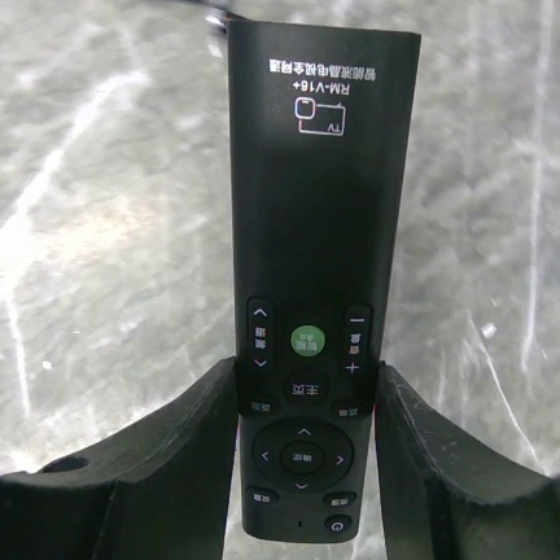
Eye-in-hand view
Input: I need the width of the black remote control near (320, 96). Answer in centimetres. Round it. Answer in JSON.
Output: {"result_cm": 4}
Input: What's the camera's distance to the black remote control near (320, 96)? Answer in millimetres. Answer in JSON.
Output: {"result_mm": 107}
